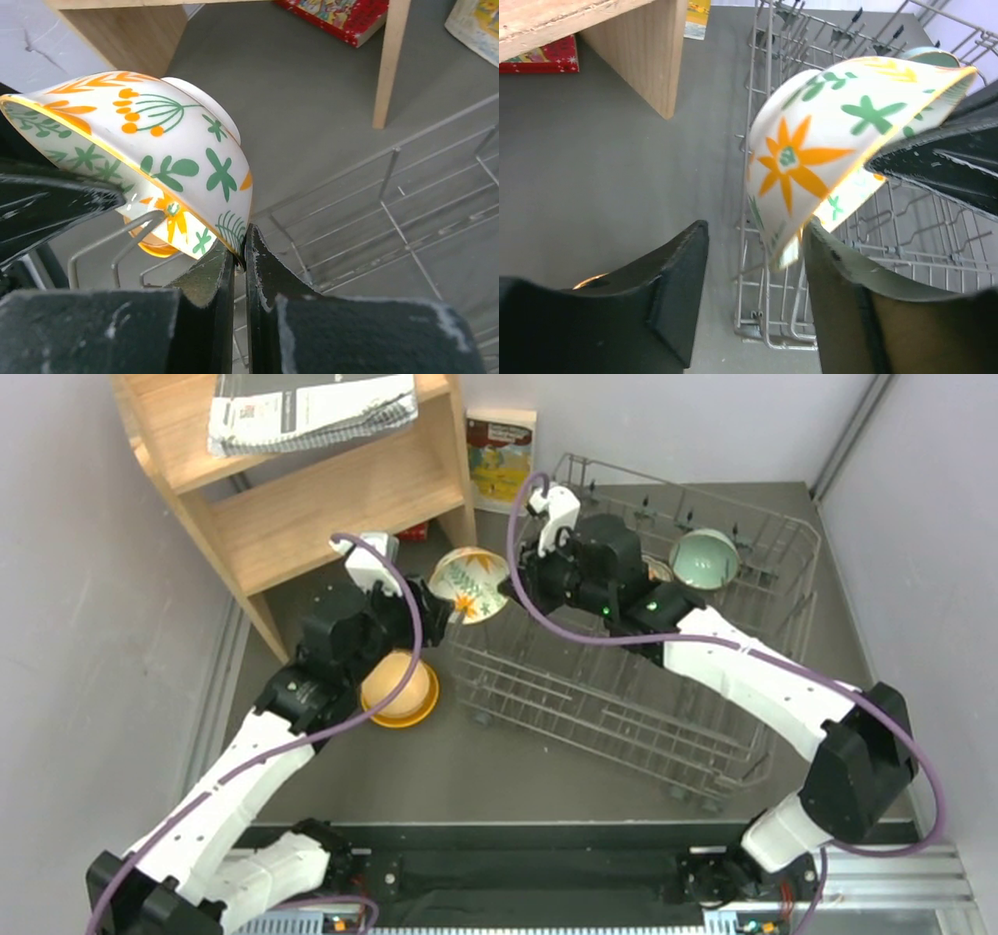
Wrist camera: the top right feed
Robot, how far forward along the gripper's axis is the rack seen at 756,311 from your fingertips? Reply in plain English. -> Close to 1.7 inches.
Before grasping the bowl seen at 826,156, does the gripper need to go left? Reply YES or NO. -> NO
